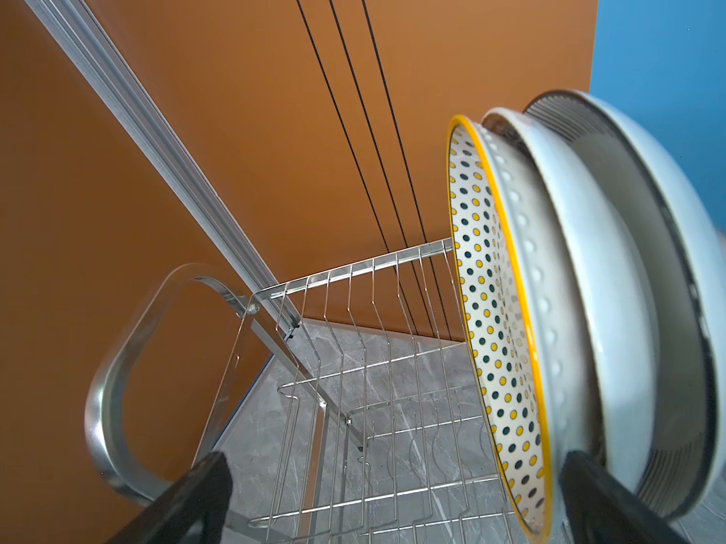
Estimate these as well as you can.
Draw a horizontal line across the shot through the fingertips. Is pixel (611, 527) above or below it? below
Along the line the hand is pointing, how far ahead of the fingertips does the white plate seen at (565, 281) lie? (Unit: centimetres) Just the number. 2.6
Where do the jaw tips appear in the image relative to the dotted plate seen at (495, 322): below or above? below
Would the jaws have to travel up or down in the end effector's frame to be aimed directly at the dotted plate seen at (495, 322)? down
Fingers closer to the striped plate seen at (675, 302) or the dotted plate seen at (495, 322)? striped plate
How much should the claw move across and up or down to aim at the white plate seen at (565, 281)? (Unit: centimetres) right: 5.1; up: 4.3
